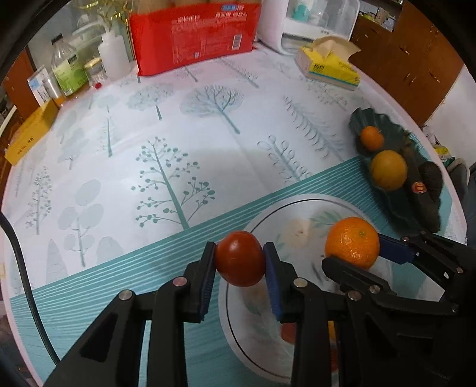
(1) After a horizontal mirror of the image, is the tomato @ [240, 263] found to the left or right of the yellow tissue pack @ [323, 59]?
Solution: Right
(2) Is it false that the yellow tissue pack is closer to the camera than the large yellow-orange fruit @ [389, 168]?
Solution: Yes
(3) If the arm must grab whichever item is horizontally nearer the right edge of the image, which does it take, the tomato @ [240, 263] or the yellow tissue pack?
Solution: The yellow tissue pack
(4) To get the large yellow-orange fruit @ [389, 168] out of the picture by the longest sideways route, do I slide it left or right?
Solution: Left
